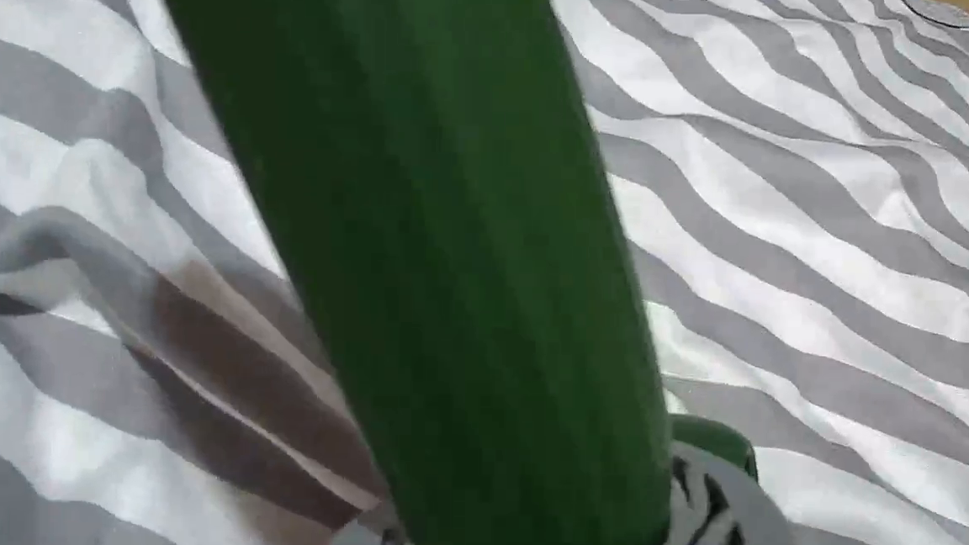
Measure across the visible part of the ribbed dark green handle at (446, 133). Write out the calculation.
True span ≈ 3.1 cm
Edge pixels: (263, 214), (574, 78)
Span in the image = √((574 − 263)² + (214 − 78)²) = 339 px
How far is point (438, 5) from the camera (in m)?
0.066
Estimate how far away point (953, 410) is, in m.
0.242
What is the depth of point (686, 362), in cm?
20.4
